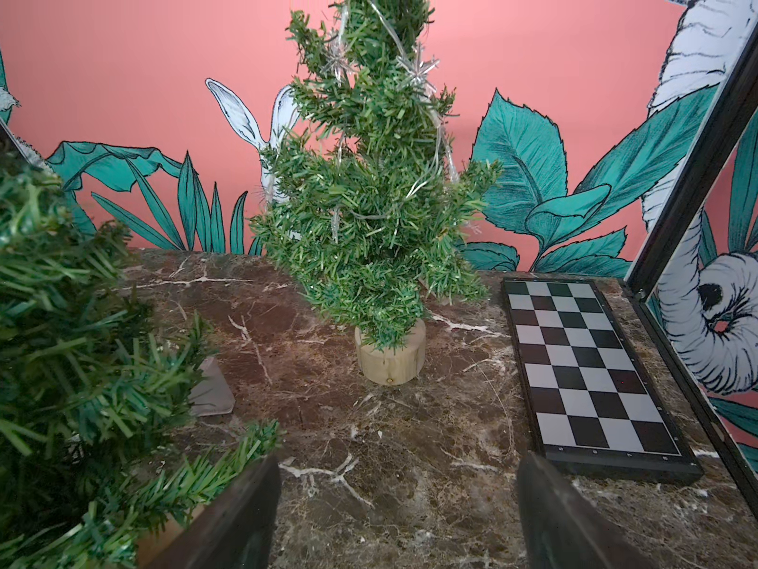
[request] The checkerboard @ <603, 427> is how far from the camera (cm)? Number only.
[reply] 33
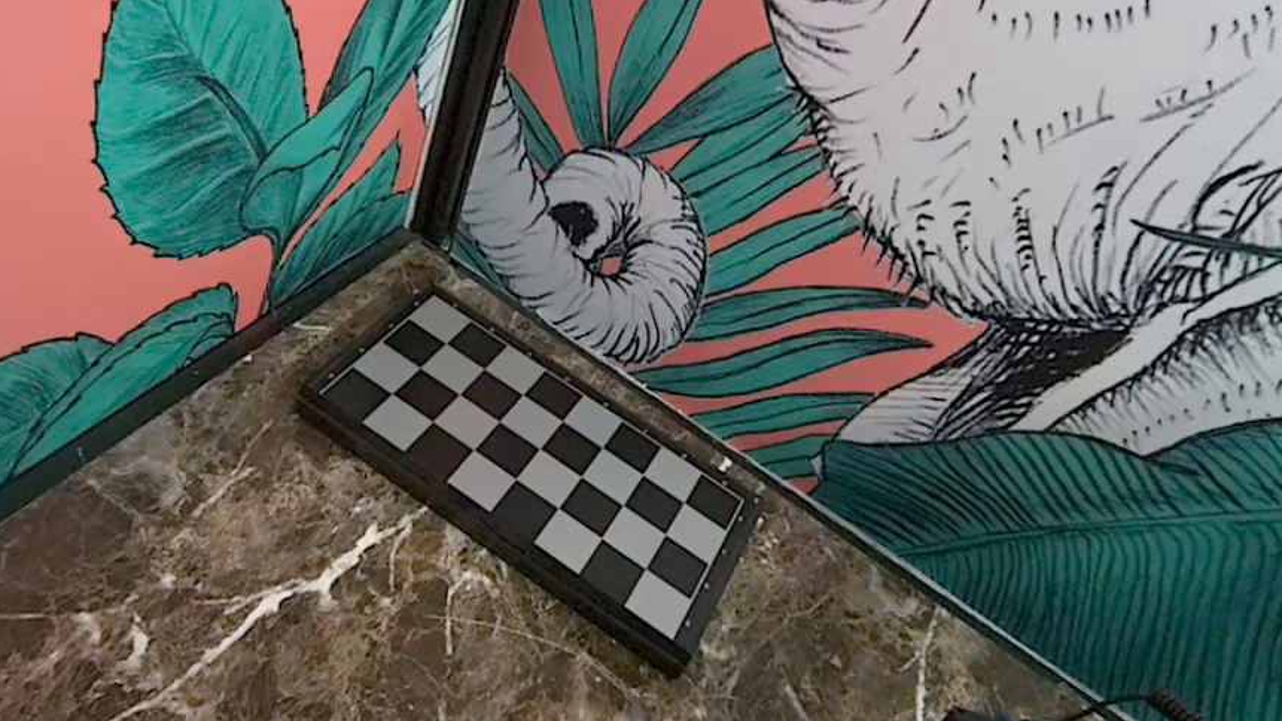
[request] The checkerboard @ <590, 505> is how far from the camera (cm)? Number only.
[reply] 63
